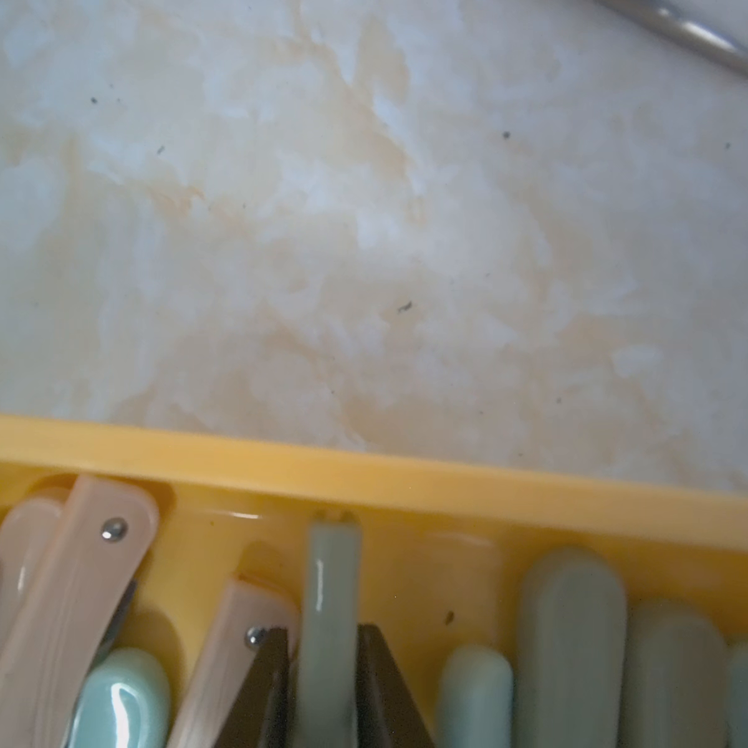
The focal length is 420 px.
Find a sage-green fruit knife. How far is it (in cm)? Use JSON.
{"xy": [328, 583], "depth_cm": 7.8}
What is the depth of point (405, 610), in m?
0.11
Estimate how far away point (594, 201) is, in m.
0.12
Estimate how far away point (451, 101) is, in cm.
12.0
